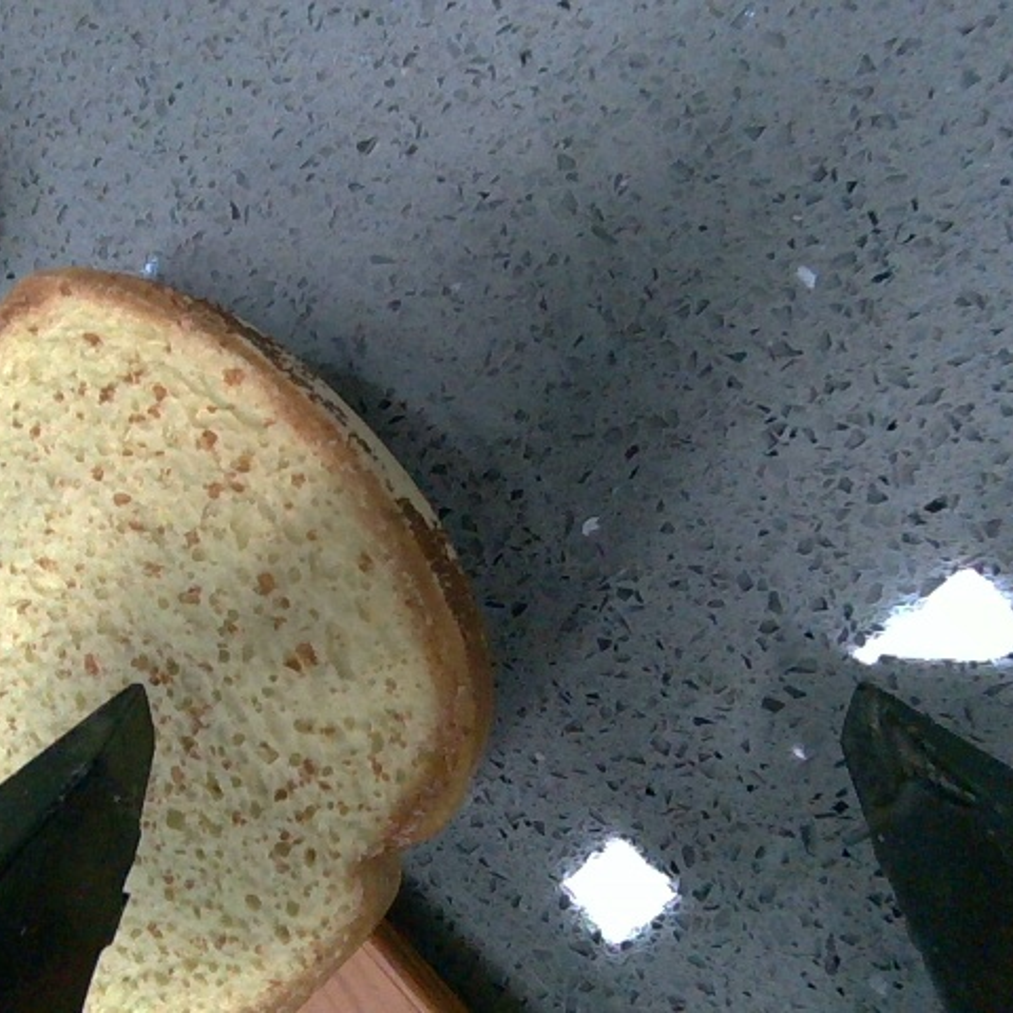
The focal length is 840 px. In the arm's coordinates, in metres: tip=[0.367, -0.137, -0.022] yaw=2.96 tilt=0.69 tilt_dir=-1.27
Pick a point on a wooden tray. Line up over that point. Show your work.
Wooden tray: at (389, 980)
Spot straight below the gripper: (488, 698)
Offset right in the picture: about -0.023 m
Offset up in the picture: about -0.049 m
Picture right, in the arm's axes = (cos(yaw), sin(yaw)) = (cos(2.96), sin(2.96)) = (-0.984, 0.181)
Picture up, in the arm's axes = (-sin(yaw), cos(yaw)) = (-0.181, -0.984)
Move = offset right * picture right + offset up * picture up = -0.023 * (-0.984, 0.181) + (-0.049) * (-0.181, -0.984) = (0.032, 0.044) m
Target = tip + move = (0.367, -0.137) + (0.032, 0.044) = (0.399, -0.093) m
Distance to move = sqrt(0.032^2 + 0.044^2) = 0.054 m
Lined up to begin with (within 0.02 m)? 0.054 >= 0.02, so no
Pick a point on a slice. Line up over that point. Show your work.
Slice: at (117, 505)
Spot straight below the gripper: (488, 698)
Offset right in the picture: about -0.053 m
Offset up in the picture: about 0.025 m
Picture right, in the arm's axes = (cos(yaw), sin(yaw)) = (cos(2.96), sin(2.96)) = (-0.984, 0.181)
Picture up, in the arm's axes = (-sin(yaw), cos(yaw)) = (-0.181, -0.984)
Move = offset right * picture right + offset up * picture up = -0.053 * (-0.984, 0.181) + 0.025 * (-0.181, -0.984) = (0.048, -0.034) m
Target = tip + move = (0.367, -0.137) + (0.048, -0.034) = (0.415, -0.171) m
Distance to move = sqrt(0.048^2 + (-0.034)^2) = 0.059 m
Lined up to begin with (within 0.02 m)? 0.059 >= 0.02, so no
